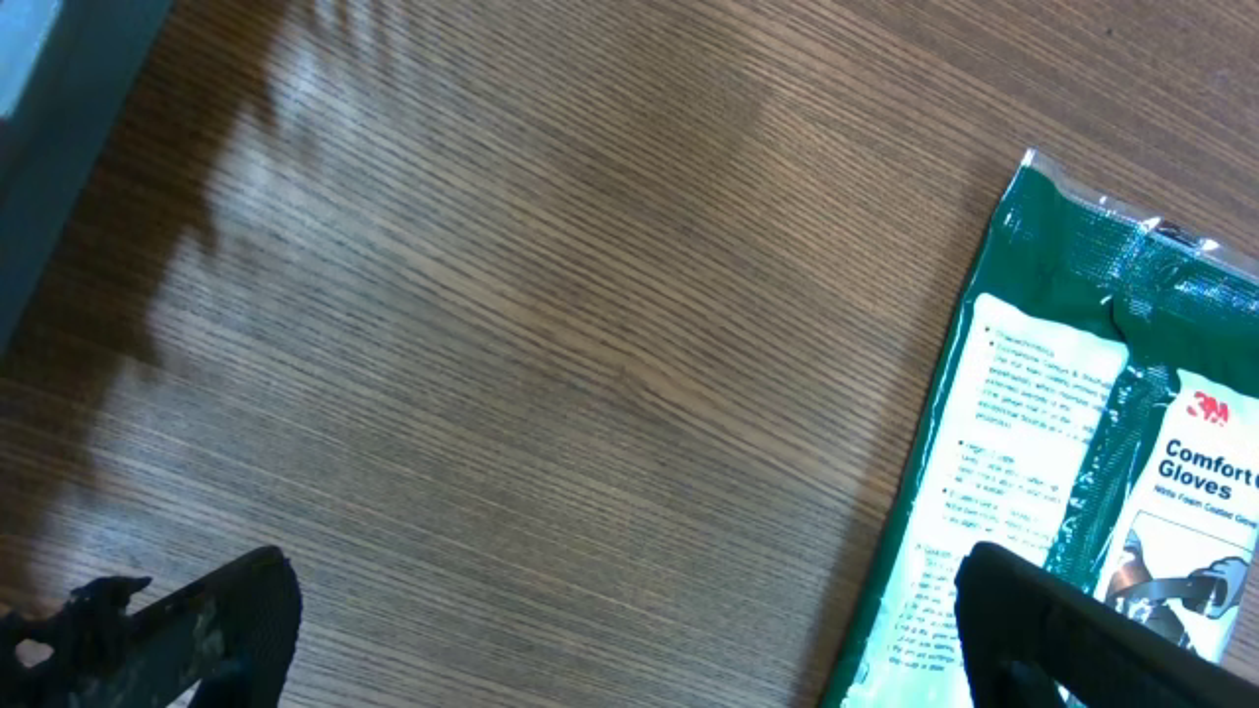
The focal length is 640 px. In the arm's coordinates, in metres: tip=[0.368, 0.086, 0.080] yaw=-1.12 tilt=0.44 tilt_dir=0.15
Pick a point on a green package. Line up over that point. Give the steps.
Green package: at (1082, 463)
Spot straight below the gripper: (583, 457)
Gap right in the picture ~ 0.158 m
Gap up in the picture ~ -0.003 m
Picture right, in the arm's axes = (cos(yaw), sin(yaw)) = (cos(-1.12), sin(-1.12)) = (0.436, -0.900)
Picture up, in the arm's axes = (-sin(yaw), cos(yaw)) = (0.900, 0.436)
Move = gap right * picture right + gap up * picture up = 0.158 * (0.436, -0.900) + (-0.003) * (0.900, 0.436) = (0.066, -0.144) m
New position = tip + move = (0.368, 0.086) + (0.066, -0.144) = (0.434, -0.058) m
Length of the move = sqrt(0.066**2 + (-0.144)**2) = 0.158 m
Lined up before moving (within 0.02 m)? 0.158 >= 0.02, so no
